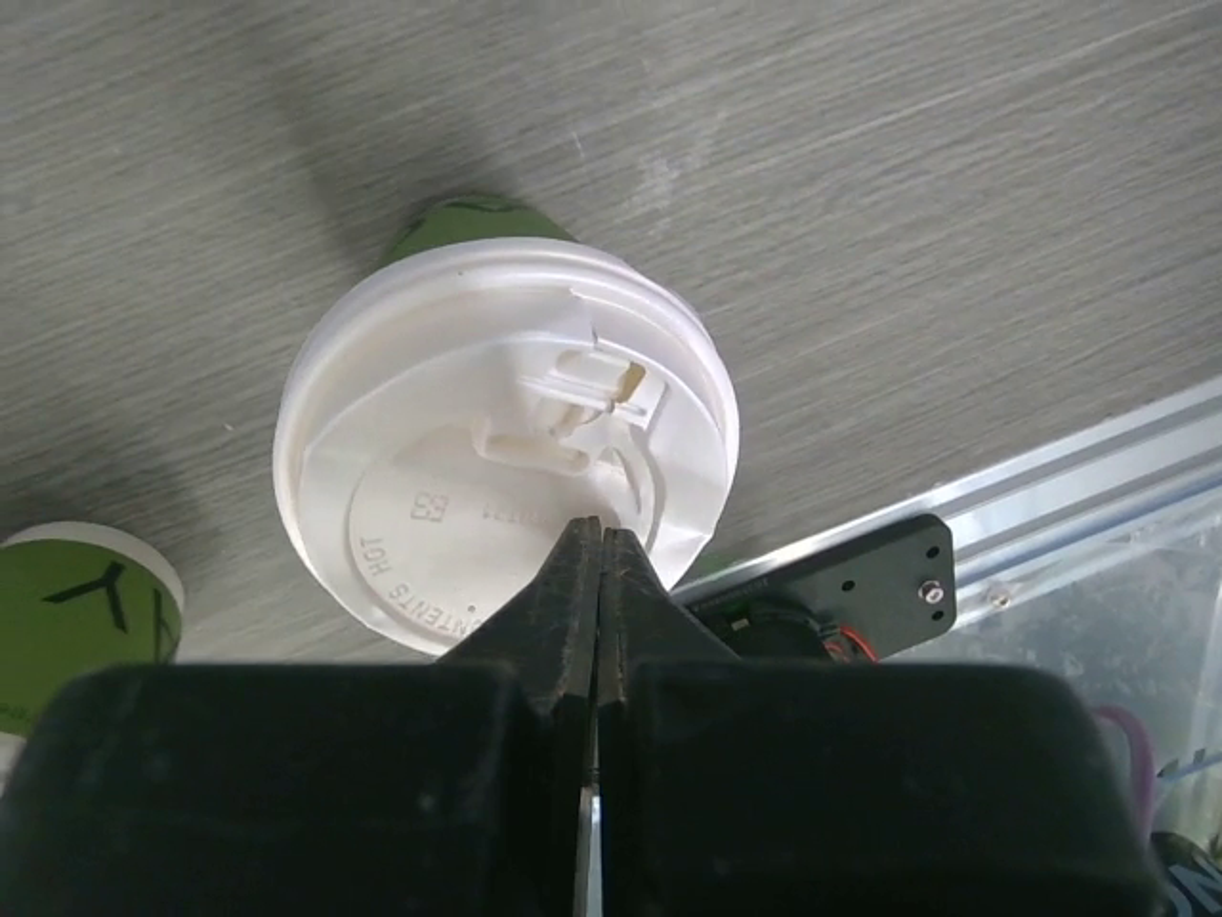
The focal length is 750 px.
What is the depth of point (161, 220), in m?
0.207
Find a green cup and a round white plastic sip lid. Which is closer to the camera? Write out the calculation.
Green cup: pixel (90, 600), depth ≈ 21.4 cm
Round white plastic sip lid: pixel (503, 390), depth ≈ 12.3 cm
Comparison: 12.3 < 21.4
Answer: round white plastic sip lid
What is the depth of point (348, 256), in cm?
22.3
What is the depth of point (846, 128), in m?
0.236
